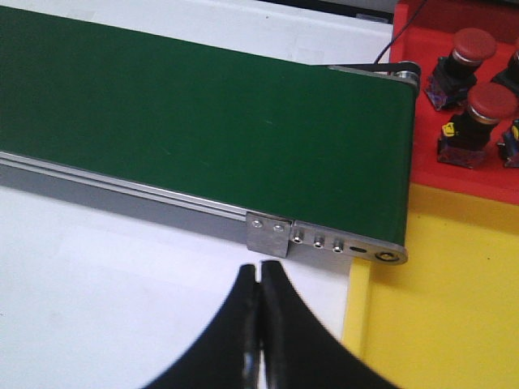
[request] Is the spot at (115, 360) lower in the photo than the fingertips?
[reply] Yes.
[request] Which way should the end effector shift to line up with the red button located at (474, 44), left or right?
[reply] Right.
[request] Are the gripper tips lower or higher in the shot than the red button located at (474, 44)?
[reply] Lower.
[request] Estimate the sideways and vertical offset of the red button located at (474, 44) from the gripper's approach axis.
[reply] Right 0.188 m and up 0.063 m.
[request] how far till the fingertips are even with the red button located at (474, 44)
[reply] Approximately 0.282 m.
